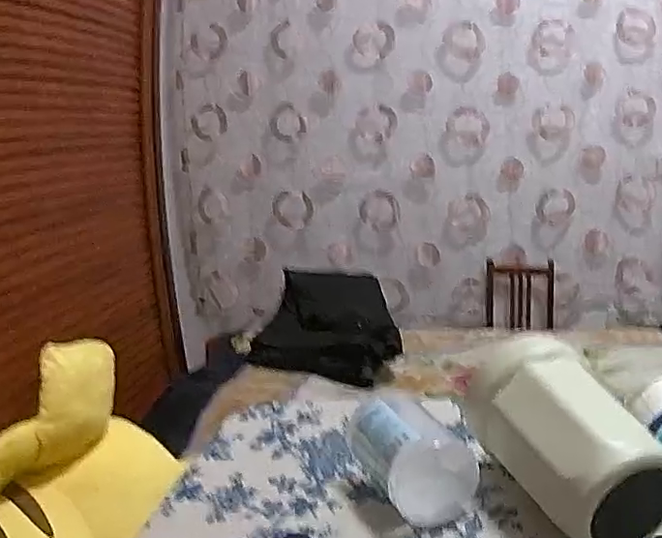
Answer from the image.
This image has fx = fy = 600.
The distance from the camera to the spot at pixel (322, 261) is 7.3 feet.
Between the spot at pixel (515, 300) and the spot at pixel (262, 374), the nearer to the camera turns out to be the spot at pixel (262, 374).
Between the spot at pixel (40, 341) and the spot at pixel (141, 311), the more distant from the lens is the spot at pixel (141, 311).
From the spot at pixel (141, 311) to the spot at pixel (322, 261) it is 3.5 feet.
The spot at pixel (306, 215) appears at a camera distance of 7.2 feet.
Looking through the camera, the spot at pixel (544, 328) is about 6.8 feet away.
